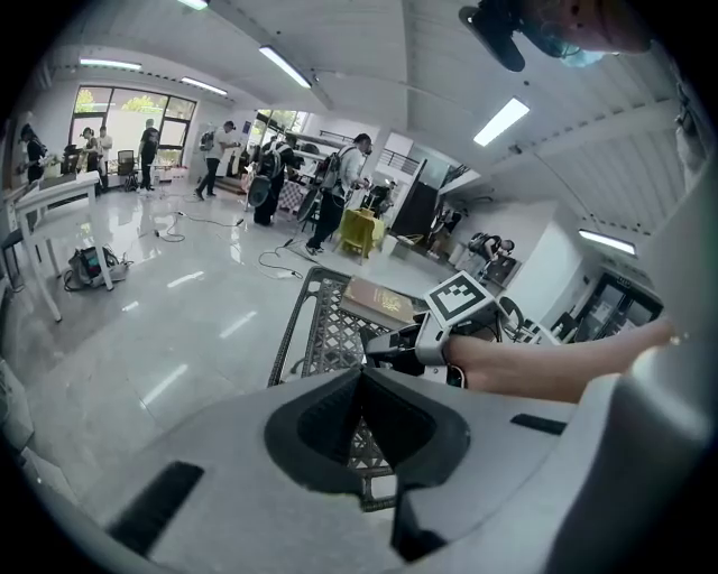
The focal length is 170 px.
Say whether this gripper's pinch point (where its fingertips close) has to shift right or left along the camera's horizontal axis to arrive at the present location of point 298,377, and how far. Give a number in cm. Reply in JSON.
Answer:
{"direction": "left", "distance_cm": 11.3}

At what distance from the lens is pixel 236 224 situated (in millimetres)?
2089

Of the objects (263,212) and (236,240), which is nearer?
(236,240)

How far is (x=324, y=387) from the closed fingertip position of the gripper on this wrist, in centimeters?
4.2

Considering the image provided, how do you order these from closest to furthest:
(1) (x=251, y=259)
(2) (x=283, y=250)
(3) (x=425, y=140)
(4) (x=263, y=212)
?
(1) (x=251, y=259), (2) (x=283, y=250), (4) (x=263, y=212), (3) (x=425, y=140)

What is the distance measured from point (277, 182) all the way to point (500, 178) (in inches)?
175.14

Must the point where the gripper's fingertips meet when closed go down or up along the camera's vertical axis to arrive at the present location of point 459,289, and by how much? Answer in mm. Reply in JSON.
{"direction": "up", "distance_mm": 48}

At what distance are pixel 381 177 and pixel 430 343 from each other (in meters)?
5.26

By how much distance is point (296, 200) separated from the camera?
293.3 cm

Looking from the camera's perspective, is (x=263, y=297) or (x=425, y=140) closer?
(x=263, y=297)

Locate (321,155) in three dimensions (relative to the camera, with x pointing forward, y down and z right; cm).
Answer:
(323.6, -296.1, -84.3)

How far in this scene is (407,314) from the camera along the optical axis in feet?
1.58

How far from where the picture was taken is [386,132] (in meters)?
2.89

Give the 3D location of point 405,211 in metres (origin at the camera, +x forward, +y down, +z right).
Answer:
(4.600, -2.165, 1.366)

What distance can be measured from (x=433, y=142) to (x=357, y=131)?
1938 mm

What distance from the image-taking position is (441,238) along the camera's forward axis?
4.18 meters

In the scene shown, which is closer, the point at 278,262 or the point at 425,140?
the point at 278,262

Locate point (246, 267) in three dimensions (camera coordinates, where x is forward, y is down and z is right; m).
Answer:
(1.451, -0.174, -1.082)

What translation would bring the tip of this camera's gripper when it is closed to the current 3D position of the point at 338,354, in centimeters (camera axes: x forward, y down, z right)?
(23.5, 9.6, -5.2)

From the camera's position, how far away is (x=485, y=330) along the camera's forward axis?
16.3 centimetres

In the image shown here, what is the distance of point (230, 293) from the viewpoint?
112.4 cm

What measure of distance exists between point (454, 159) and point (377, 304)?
435.0 centimetres

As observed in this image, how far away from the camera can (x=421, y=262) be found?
370.4 cm

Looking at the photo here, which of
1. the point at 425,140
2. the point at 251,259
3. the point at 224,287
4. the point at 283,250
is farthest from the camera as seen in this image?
the point at 425,140

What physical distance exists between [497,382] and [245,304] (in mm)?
1381

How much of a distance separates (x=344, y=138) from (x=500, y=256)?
468.4 centimetres

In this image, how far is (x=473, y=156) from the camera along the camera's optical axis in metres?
2.54
